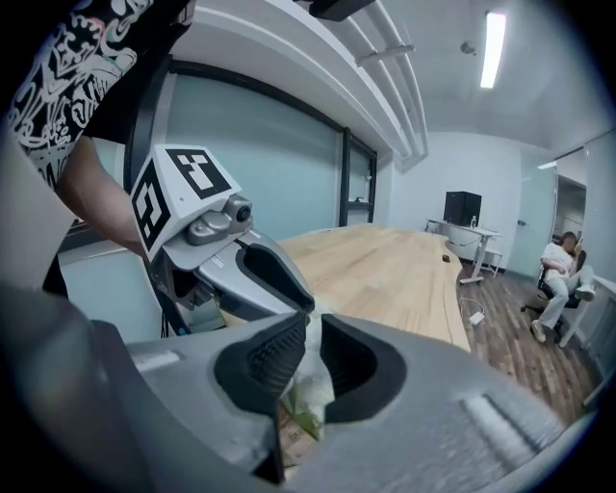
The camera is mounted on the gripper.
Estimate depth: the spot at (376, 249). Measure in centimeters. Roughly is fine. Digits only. 60
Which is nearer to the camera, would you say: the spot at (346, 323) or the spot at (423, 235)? spot at (346, 323)
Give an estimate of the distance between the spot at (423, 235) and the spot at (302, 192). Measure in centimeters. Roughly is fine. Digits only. 106
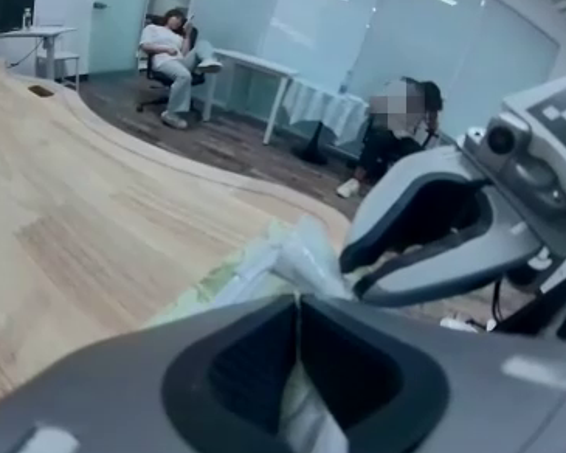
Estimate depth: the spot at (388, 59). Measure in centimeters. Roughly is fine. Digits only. 198
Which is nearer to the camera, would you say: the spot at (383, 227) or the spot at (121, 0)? spot at (383, 227)
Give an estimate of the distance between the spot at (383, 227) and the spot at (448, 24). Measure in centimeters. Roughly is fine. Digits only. 307
